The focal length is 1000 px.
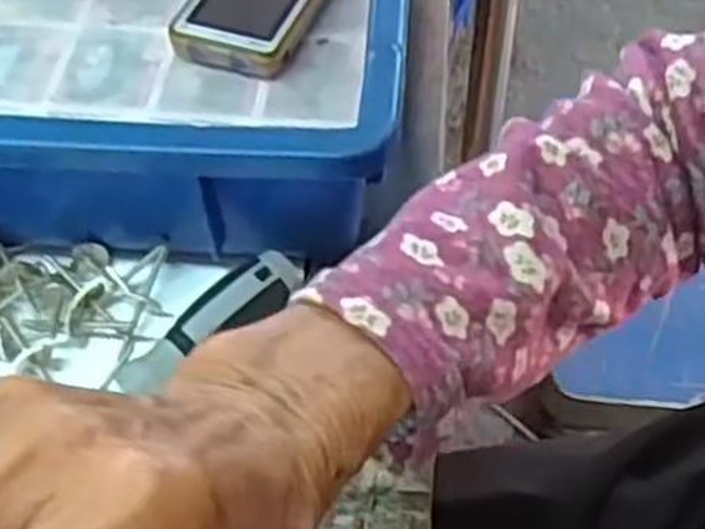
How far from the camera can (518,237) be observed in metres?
0.277

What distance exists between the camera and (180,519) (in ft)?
0.542

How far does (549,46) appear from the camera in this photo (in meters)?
1.629

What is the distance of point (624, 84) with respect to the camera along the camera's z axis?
1.038 ft

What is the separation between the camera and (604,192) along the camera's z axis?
29.2 cm

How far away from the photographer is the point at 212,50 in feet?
1.551

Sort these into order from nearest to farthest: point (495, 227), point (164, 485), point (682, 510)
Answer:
point (164, 485) < point (495, 227) < point (682, 510)

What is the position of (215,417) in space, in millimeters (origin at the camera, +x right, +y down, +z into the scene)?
(-29, 33, 214)

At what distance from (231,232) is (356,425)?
0.593ft

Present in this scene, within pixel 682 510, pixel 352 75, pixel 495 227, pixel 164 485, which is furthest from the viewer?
pixel 352 75

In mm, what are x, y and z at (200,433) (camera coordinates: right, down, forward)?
(-30, 34, 201)

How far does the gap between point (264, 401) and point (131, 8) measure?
0.340m

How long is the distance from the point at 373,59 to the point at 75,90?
17.0 cm

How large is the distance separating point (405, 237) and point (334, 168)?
71mm

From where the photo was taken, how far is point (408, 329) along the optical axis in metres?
0.253

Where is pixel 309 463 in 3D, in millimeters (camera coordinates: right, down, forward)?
(-9, 45, 224)

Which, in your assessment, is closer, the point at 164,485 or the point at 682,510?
the point at 164,485

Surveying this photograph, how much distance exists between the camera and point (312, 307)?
0.857 feet

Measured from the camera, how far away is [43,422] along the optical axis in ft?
0.570

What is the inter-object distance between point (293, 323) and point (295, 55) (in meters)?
0.252

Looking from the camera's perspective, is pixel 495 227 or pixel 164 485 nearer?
pixel 164 485

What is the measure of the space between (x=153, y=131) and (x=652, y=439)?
261mm
